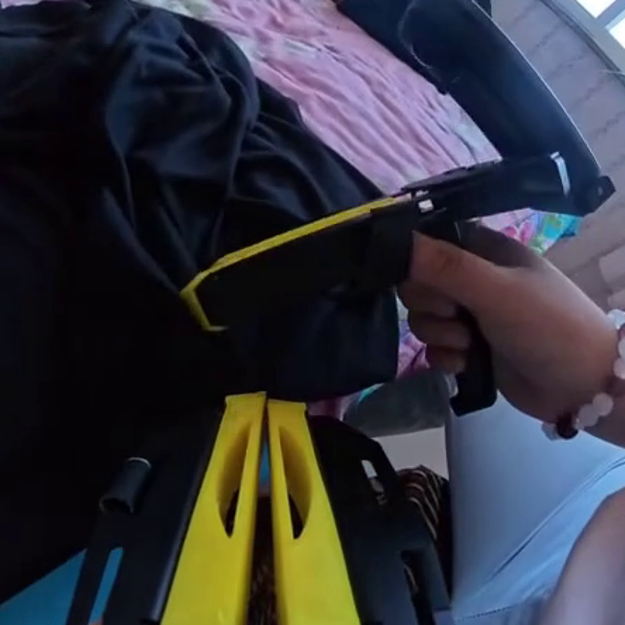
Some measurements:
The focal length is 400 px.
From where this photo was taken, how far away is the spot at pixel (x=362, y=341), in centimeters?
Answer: 27.4
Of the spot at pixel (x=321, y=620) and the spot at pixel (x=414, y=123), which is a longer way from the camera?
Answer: spot at pixel (x=414, y=123)
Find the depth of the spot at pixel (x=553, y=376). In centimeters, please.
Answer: 15.5
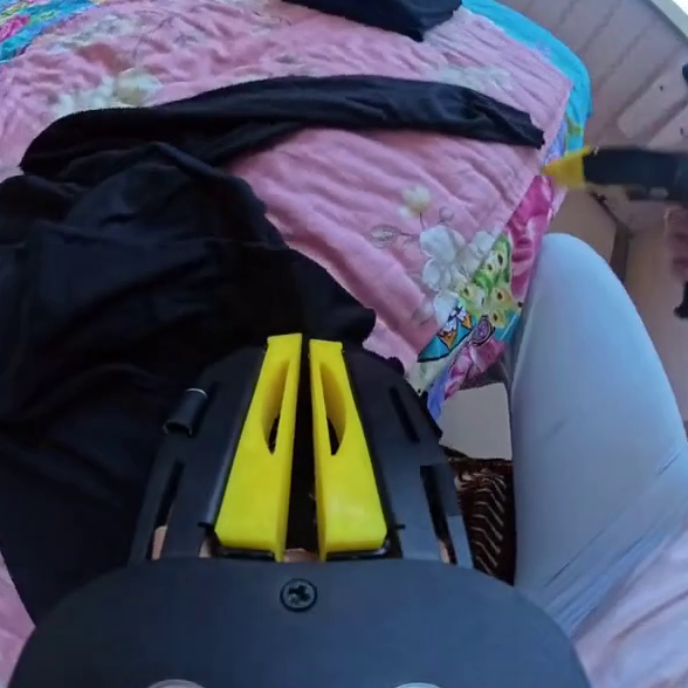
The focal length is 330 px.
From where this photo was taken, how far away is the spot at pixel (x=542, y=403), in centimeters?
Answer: 27.7
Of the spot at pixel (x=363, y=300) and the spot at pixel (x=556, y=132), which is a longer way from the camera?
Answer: spot at pixel (x=556, y=132)
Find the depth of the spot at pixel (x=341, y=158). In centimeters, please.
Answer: 25.6
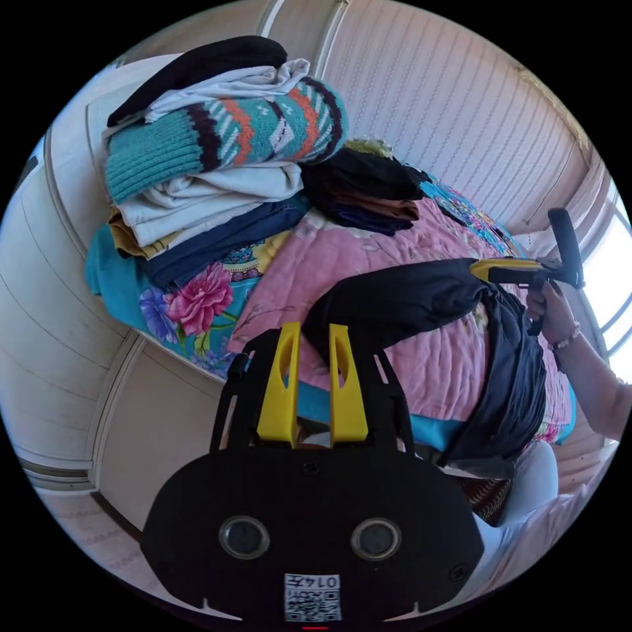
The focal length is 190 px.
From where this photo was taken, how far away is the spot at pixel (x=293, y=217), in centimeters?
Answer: 30.8
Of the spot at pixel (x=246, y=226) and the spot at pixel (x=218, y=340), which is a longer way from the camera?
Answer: spot at pixel (x=246, y=226)
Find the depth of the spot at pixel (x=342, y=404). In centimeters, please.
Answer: 7.0
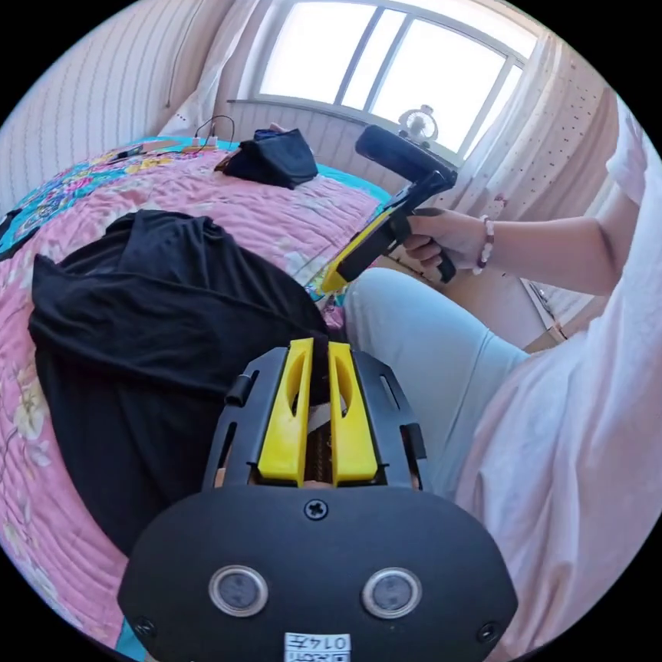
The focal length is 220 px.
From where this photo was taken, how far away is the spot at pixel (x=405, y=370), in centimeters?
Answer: 26.8
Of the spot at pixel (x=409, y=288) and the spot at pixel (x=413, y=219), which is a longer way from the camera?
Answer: spot at pixel (x=409, y=288)
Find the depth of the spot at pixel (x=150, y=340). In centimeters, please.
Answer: 17.5
